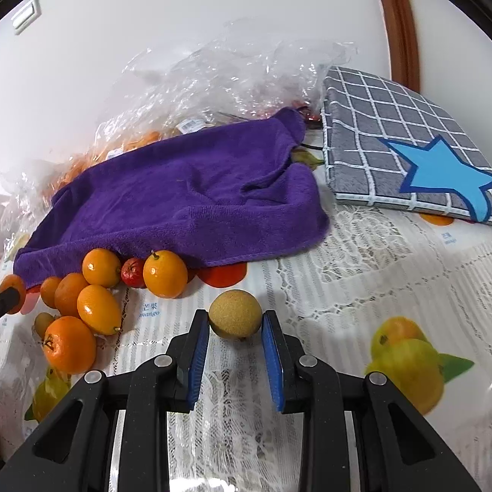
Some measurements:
Scanning the image like a line of English text, which would you come to first, the small yellowish round fruit at column 99, row 310 or the small tan round fruit at column 235, row 313?
Options: the small yellowish round fruit | the small tan round fruit
Answer: the small yellowish round fruit
If the photo were rotated 90 degrees counterclockwise, would the small yellowish round fruit at column 99, row 310 appear above or below the small tan round fruit at column 235, row 313?
Options: above | below
Answer: below
